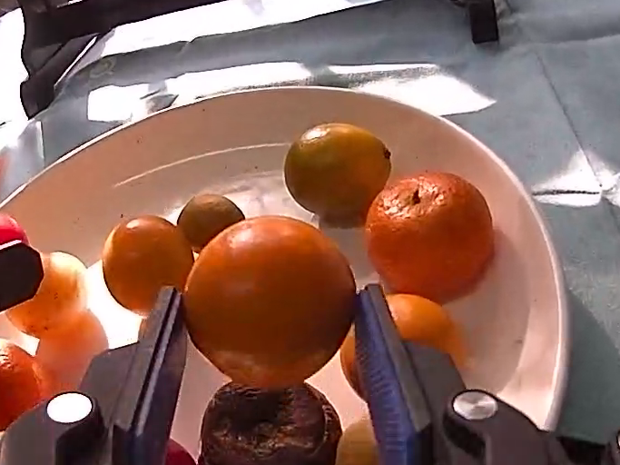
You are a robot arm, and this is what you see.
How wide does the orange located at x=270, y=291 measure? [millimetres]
36 mm.

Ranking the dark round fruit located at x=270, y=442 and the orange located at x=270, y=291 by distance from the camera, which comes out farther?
The dark round fruit.

